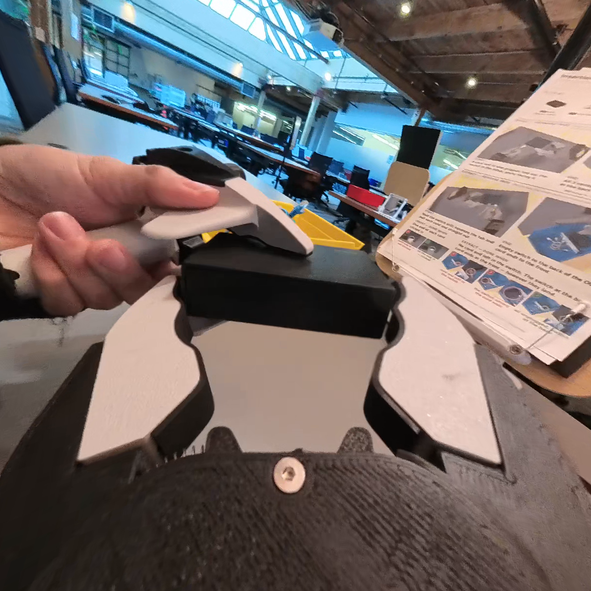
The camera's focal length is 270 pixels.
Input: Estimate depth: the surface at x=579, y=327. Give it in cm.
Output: The surface at x=579, y=327 sits about 31.0 centimetres away.
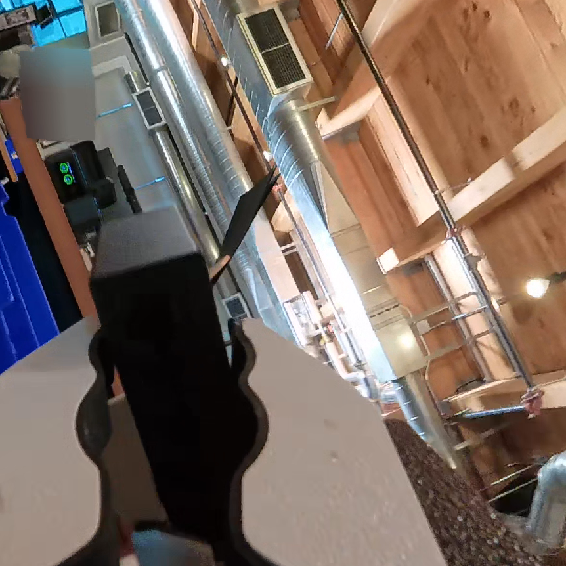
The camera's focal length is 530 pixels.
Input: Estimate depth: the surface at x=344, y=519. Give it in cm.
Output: The surface at x=344, y=519 sits about 7.3 centimetres away.
